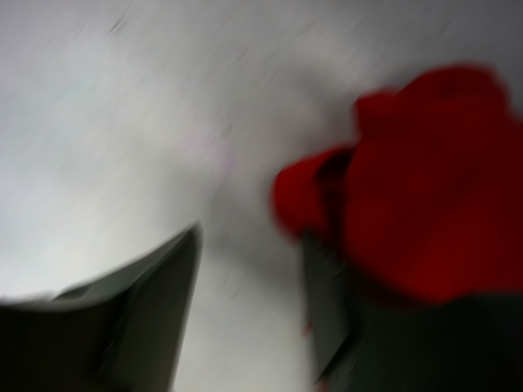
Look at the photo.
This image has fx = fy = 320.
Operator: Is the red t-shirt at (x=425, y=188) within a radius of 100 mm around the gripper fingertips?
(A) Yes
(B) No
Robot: A
